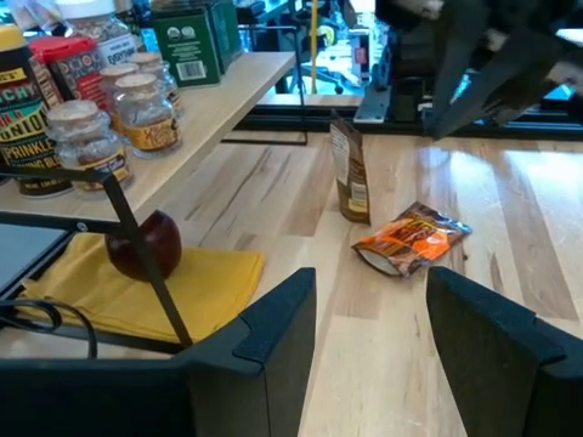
Question: Scanning the image from left to right, is the packet at (x=413, y=240) passed before the jar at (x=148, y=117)? Format: JSON
Answer: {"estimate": "no"}

Question: Someone meant to say 'the right one' of the packet at (x=413, y=240) and the jar, as the camera sees them, but said 'the left one' by mistake. Which did they intend, the jar or the packet at (x=413, y=240)? Format: JSON
Answer: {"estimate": "the packet"}

